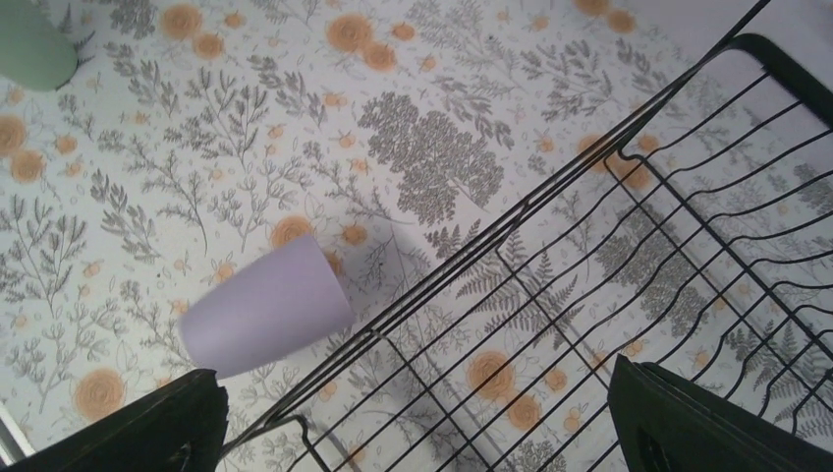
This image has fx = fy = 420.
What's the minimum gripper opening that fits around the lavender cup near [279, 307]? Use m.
I'd put it at 0.065 m.

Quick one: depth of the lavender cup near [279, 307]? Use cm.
Depth: 27.5 cm.

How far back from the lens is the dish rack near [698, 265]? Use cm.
Estimated at 39.8 cm.

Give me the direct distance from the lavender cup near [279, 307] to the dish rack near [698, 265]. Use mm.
About 378 mm apart.

